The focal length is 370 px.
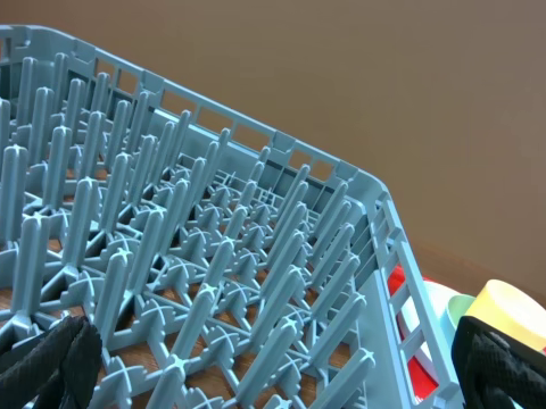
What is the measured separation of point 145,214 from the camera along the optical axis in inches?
14.52

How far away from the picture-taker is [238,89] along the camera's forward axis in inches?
22.85

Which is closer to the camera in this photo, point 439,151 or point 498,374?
point 498,374

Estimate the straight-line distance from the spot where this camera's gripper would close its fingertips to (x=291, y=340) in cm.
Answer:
13.2

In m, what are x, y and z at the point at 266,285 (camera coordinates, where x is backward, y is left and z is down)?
(-0.337, 0.006, 0.074)

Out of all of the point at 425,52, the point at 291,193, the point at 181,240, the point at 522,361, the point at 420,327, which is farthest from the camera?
the point at 425,52

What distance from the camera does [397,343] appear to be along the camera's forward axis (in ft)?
0.96

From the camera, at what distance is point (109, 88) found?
469 mm

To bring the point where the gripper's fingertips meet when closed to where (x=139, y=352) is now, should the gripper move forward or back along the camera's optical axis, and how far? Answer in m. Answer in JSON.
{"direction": "forward", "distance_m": 0.168}

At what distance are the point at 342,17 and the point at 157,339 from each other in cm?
47.7

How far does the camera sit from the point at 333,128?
1.929 ft

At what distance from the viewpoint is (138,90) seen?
468 mm

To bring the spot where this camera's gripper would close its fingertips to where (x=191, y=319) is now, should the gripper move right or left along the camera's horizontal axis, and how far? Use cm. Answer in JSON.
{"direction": "left", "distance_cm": 5.1}

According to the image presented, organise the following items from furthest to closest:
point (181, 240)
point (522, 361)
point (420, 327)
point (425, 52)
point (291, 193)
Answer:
point (425, 52) > point (291, 193) > point (181, 240) > point (420, 327) > point (522, 361)

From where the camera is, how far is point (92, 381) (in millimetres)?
94

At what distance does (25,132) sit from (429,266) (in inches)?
22.18

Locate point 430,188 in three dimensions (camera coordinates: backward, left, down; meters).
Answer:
(-0.610, -0.262, -0.028)

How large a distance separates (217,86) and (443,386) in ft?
1.65

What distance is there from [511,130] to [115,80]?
1.869 ft

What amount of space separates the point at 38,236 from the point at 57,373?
159 mm

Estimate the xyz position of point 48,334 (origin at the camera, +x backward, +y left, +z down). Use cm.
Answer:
(-7.9, 4.8, 2.8)

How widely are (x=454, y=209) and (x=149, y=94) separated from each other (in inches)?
20.10

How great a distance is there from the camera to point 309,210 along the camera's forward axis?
0.50 metres

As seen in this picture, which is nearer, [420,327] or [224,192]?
[420,327]

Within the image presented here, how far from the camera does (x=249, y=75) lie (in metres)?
0.57

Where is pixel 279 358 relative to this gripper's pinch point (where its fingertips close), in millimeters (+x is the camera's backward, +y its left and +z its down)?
(-133, -4, 62)

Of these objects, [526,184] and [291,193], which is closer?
[291,193]
